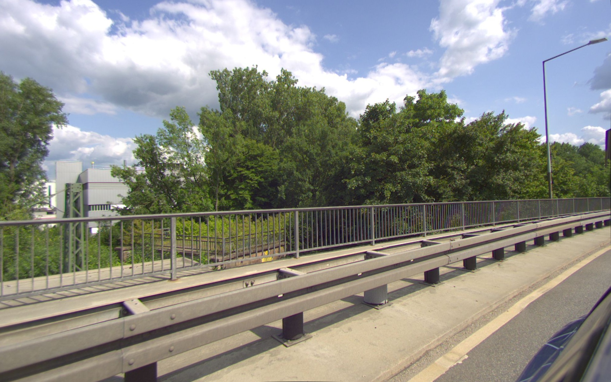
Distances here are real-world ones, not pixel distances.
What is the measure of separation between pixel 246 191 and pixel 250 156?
18.4ft

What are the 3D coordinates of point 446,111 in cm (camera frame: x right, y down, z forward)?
(1113, -557, 2426)

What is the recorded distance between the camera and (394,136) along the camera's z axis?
19.2 meters

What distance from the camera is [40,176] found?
73184 mm

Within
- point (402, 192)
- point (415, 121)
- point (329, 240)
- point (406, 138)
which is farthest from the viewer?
point (329, 240)

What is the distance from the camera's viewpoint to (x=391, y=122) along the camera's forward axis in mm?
19893

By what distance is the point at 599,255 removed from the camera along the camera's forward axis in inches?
280

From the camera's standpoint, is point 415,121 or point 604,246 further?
point 415,121

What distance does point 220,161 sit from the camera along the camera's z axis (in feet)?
124

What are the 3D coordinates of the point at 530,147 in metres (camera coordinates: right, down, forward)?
(15.09, -2.51, 20.84)

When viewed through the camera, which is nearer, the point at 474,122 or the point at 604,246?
the point at 604,246

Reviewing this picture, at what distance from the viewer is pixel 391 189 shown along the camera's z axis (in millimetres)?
18508

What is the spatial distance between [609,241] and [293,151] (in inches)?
1140

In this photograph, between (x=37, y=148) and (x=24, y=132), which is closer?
(x=24, y=132)

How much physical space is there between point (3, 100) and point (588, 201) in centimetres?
9569

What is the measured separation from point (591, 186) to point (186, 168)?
33852 mm

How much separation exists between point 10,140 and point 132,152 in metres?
53.2

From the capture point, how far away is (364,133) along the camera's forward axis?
935 inches

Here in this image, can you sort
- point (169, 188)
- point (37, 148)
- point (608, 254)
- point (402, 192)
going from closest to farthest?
point (608, 254), point (402, 192), point (169, 188), point (37, 148)

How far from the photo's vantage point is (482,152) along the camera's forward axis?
19.1m

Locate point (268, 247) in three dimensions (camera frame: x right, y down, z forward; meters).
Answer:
(-2.39, 4.19, 23.07)

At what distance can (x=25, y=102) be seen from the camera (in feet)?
225

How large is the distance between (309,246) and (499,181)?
13.3 m
